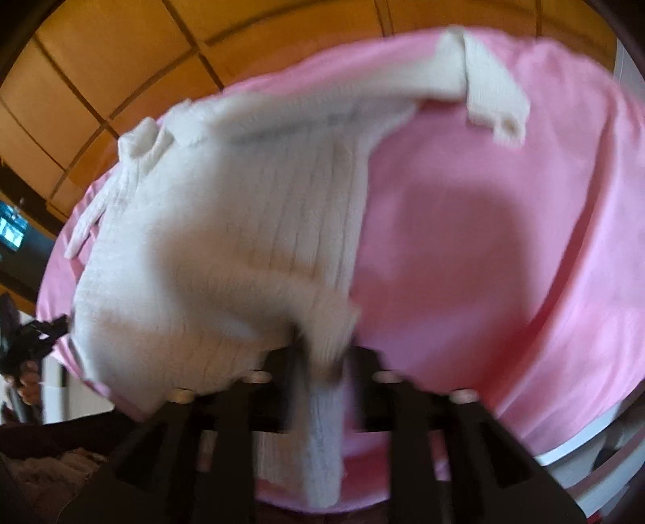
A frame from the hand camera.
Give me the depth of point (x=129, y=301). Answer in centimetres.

18.4 cm

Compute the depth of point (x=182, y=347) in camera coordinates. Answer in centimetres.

14.5 cm

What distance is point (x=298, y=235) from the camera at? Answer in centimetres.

15.4 cm

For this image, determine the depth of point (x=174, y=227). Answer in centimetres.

19.9 cm

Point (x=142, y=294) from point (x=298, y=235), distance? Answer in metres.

0.153 m

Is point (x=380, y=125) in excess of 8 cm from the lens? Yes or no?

yes

